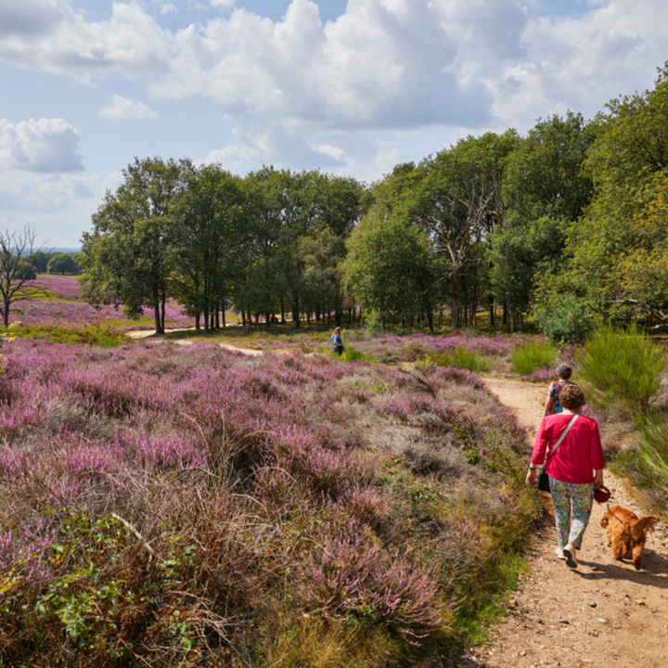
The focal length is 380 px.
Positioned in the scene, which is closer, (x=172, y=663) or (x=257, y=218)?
(x=172, y=663)

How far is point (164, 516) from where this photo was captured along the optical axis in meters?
2.79

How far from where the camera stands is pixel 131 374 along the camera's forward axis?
23.0ft

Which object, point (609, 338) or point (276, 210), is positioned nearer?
point (609, 338)

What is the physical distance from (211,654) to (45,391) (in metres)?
4.55

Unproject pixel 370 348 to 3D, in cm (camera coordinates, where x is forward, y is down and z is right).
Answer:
(2003, 75, 191)

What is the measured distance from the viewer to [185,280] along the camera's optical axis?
35.2m

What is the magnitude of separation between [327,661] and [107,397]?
465cm

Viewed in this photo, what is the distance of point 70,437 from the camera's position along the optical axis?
3.99m

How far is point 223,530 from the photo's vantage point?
2.80m

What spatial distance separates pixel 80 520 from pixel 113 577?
464 mm

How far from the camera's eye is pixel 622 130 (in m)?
18.4

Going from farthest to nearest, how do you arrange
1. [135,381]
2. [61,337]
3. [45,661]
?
1. [61,337]
2. [135,381]
3. [45,661]

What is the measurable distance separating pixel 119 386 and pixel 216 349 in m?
8.76

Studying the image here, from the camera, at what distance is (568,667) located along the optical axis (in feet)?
9.46

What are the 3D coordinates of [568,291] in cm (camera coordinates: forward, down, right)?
(1933, -212, 1178)

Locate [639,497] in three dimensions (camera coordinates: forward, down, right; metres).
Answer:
(5.48, 2.33, 4.36)

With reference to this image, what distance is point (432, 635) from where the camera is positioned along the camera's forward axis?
3004 millimetres

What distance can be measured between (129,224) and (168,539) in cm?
3574

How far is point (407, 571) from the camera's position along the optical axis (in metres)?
3.28

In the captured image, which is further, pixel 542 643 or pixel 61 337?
pixel 61 337

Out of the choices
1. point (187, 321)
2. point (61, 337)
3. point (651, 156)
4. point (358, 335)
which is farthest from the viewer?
point (187, 321)

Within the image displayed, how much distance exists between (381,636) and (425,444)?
3.15 meters
